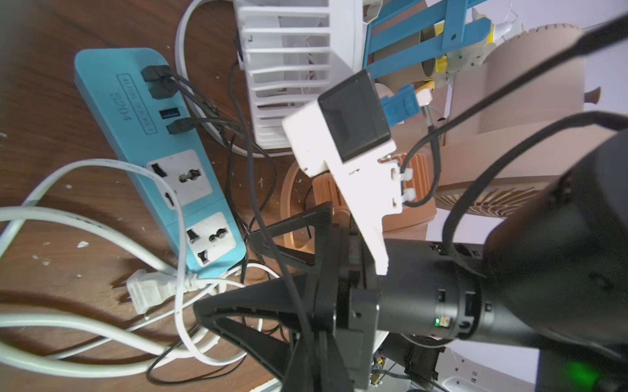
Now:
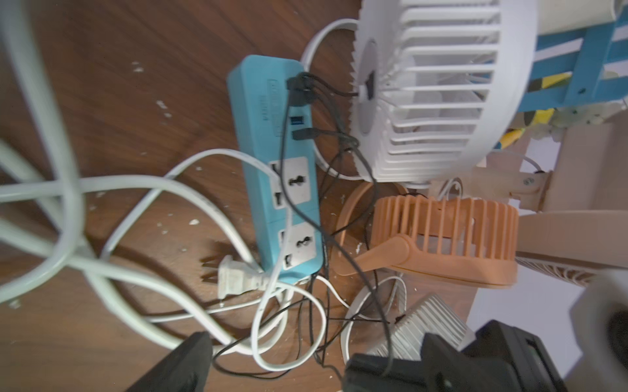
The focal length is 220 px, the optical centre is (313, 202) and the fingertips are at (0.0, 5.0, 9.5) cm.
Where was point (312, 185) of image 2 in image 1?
[210, 177]
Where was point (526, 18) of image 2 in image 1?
out of view
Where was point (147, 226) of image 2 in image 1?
[20, 261]
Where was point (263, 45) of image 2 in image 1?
[113, 37]
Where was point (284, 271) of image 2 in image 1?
[203, 268]
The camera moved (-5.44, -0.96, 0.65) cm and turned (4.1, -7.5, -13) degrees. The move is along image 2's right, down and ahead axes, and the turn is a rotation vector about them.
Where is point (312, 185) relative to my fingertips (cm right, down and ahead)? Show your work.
Same point in image 1: (210, 177)
Lens distortion: small
Without the rotation = (210, 177) rotated by (-4.1, 7.5, 13) degrees = (250, 175)
Shift in x = 250 − 312 = -62 px
Pixels from centre = 250 − 313 = -63 px
Depth = (focal length × move right − pixels from centre × move ahead) ÷ shift = (220 × (-5.44) − (-63) × 0.65) ÷ (-62) = (-1196.8 − (-40.95)) ÷ (-62) = -1155.85 ÷ (-62) = 18.6 cm
Right of the camera = (x − centre x) × depth ÷ focal length = (312 − 313) × 18.6 ÷ 220 = -0.1 cm
Down from the camera = (y − centre y) × depth ÷ focal length = (185 − 202) × 18.6 ÷ 220 = -1.4 cm
Offset = (right, down, depth) − fingertips = (-0.1, -1.4, 18.6) − (0.0, 5.0, 9.5) = (-0.1, -6.4, 9.1) cm
Between the fingers? no
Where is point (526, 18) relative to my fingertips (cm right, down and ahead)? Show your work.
Same point in image 1: out of view, so can't triangulate
Depth by eye ≈ 10.5 cm
Right of the camera ≈ 10.2 cm
Down from the camera ≈ -8.3 cm
Offset = (right, down, depth) − fingertips = (10.2, -8.3, 10.5) − (0.0, 5.0, 9.5) = (10.2, -13.3, 1.0) cm
Between the fingers? no
